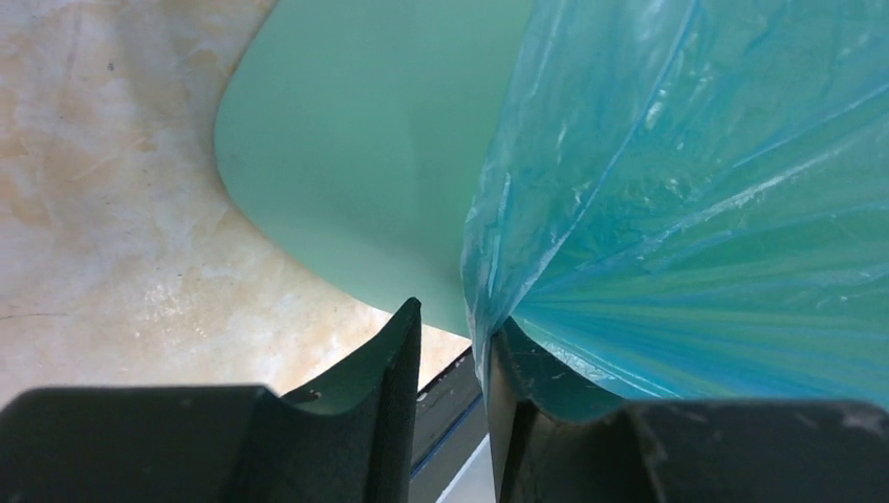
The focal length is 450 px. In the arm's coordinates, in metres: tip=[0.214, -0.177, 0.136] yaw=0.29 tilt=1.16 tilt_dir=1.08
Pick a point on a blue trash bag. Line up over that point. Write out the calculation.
Blue trash bag: pixel (677, 245)
Spot straight below the gripper: (227, 269)
Error right in the image ≈ 0.021 m
Error up in the image ≈ 0.024 m
Image right, in the arm's axes = (cos(yaw), sin(yaw)) = (cos(0.29), sin(0.29)) = (0.958, 0.286)
Image up, in the arm's axes = (-sin(yaw), cos(yaw)) = (-0.286, 0.958)
Move = error right * image right + error up * image up = 0.021 * (0.958, 0.286) + 0.024 * (-0.286, 0.958) = (0.013, 0.029) m
Goal = tip + move = (0.214, -0.177) + (0.013, 0.029) = (0.227, -0.148) m
Length of the move = sqrt(0.013^2 + 0.029^2) = 0.032 m
Lined up before moving (within 0.02 m)? 0.032 >= 0.02, so no
